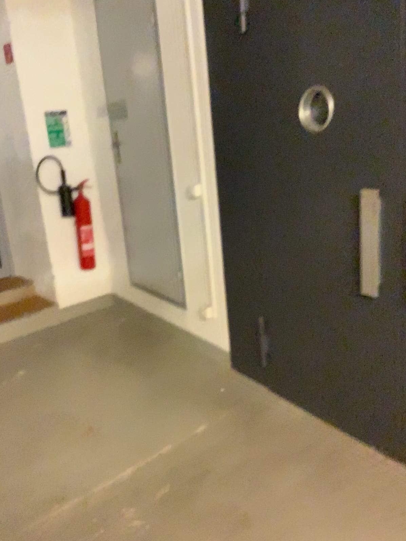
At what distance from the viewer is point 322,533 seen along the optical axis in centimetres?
211

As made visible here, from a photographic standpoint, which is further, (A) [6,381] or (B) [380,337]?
(A) [6,381]

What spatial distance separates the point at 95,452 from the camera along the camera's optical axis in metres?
2.74

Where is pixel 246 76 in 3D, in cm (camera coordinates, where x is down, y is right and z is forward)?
(-97, 22, 274)

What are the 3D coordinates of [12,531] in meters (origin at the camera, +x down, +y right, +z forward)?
(1.07, -0.78, 2.24)

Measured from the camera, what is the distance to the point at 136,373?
3558 millimetres

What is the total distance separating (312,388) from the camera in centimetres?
286

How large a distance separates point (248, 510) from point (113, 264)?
2608 millimetres

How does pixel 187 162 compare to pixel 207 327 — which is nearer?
pixel 187 162

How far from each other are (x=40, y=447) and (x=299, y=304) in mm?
1519

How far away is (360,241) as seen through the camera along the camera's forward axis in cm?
234

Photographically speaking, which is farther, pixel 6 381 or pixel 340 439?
pixel 6 381

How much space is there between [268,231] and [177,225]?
894 mm

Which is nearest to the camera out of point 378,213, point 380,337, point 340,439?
point 378,213

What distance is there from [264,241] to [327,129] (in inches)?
29.0

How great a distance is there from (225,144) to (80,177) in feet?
6.30

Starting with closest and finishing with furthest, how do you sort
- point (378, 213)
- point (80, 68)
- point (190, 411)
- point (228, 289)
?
point (378, 213), point (190, 411), point (228, 289), point (80, 68)

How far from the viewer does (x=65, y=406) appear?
3.21 m

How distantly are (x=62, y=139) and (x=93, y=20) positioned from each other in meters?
0.93

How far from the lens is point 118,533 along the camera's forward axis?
2184mm

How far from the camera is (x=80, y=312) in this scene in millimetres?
4543

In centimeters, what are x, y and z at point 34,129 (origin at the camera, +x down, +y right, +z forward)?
(-110, -131, 423)

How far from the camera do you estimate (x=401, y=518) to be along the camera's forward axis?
2.17 meters
